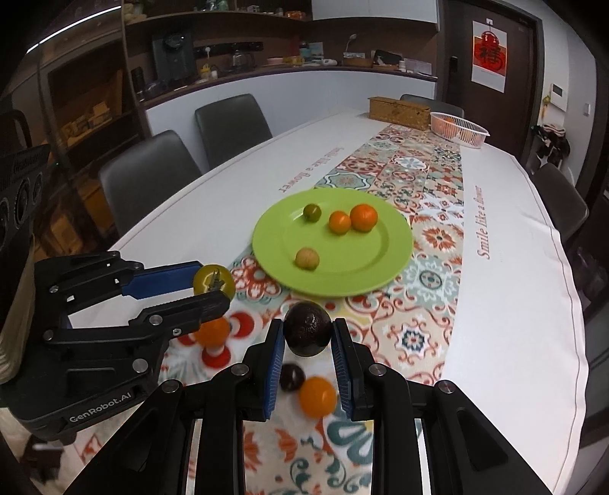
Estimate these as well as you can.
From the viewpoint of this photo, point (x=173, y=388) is 6 centimeters away.
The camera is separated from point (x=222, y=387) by 7 centimeters.
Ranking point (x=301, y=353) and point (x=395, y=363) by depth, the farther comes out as point (x=395, y=363).
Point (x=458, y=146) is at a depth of 65 centimeters.
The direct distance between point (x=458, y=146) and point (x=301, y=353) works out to 90 centimeters.
